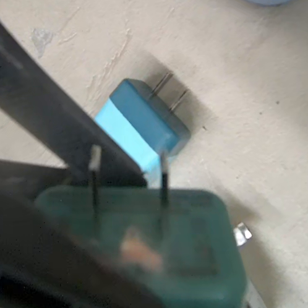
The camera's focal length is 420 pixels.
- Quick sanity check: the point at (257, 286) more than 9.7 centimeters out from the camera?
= Yes
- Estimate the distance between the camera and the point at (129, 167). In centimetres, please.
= 10.2
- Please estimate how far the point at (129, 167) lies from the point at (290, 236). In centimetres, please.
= 13.0
